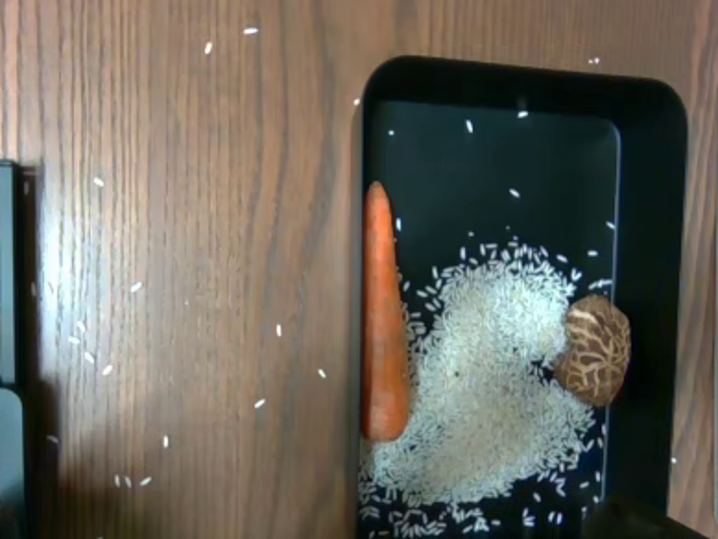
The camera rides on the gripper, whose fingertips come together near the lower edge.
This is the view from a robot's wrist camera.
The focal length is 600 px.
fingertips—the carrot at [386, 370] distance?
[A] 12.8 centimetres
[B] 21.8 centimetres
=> B
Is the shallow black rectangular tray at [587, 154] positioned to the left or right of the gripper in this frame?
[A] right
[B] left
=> A
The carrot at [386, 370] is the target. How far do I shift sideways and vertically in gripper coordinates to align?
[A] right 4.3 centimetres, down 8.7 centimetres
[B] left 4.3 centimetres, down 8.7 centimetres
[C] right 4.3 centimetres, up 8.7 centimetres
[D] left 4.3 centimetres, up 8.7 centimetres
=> A
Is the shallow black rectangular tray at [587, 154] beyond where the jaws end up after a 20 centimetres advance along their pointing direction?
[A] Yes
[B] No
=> A
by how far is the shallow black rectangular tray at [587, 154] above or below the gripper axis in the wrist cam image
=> up 0.5 centimetres
